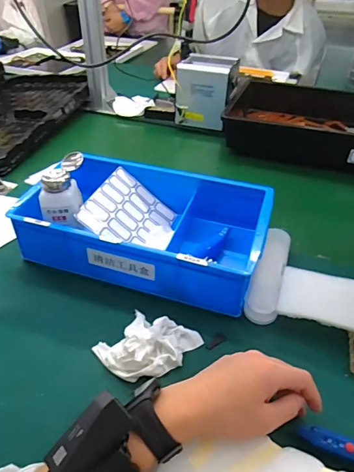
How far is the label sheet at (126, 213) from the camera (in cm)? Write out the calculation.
Edges: (96, 190), (165, 249)
Actual size: about 14.5 cm
Apparent size = sqrt((165 - 96)^2 + (249 - 190)^2) = 91 px
Focal length: about 390 px
Distance = focal length * actual size / apparent size = 390 * 14.5 / 91 = 62.1 cm
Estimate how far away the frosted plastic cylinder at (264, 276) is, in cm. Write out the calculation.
Edges: (276, 228), (257, 324)
Actual size: about 14.5 cm
Apparent size = sqrt((276 - 257)^2 + (324 - 228)^2) = 98 px
Distance = focal length * actual size / apparent size = 390 * 14.5 / 98 = 57.7 cm
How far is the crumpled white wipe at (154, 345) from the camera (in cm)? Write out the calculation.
Edges: (114, 374), (174, 321)
Actual size: about 9.7 cm
Apparent size = sqrt((174 - 114)^2 + (374 - 321)^2) = 80 px
Distance = focal length * actual size / apparent size = 390 * 9.7 / 80 = 47.3 cm
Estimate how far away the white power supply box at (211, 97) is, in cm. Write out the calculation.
Edges: (208, 54), (208, 130)
Actual size: about 18.1 cm
Apparent size = 130 - 54 = 76 px
Distance = focal length * actual size / apparent size = 390 * 18.1 / 76 = 92.9 cm
